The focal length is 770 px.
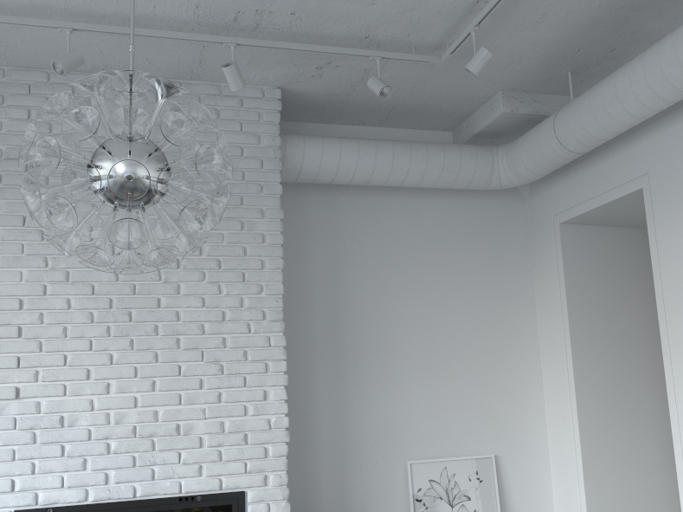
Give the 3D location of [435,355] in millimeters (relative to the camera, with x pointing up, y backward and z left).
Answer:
(-692, -5329, -657)

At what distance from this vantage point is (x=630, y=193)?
14.9 ft

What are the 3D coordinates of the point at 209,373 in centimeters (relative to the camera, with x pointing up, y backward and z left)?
(-66, -433, 74)

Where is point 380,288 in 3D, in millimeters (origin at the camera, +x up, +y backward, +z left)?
(-222, -5316, -271)

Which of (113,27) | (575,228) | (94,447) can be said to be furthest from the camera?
(575,228)

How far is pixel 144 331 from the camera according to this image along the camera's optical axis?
429 cm

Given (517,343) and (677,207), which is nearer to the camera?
(677,207)

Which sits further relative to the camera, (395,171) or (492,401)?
(492,401)

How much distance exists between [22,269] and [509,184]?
3.09 metres

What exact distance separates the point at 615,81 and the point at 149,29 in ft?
7.92

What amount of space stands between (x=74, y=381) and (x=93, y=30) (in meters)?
1.82

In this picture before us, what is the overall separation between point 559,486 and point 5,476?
3494 mm

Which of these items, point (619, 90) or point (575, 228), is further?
point (575, 228)

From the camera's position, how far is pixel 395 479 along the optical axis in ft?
16.7

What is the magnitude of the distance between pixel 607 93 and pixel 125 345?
2.93 meters

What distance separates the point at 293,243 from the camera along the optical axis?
5216 millimetres

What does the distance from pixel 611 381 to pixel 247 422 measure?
2529 mm

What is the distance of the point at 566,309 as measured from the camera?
17.1 feet

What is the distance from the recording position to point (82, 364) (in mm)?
4175

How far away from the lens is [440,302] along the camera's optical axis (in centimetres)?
541

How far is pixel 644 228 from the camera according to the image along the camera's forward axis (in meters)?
5.50

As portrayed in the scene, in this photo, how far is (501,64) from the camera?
4.53 meters

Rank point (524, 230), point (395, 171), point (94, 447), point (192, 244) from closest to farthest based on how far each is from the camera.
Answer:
point (192, 244) < point (94, 447) < point (395, 171) < point (524, 230)
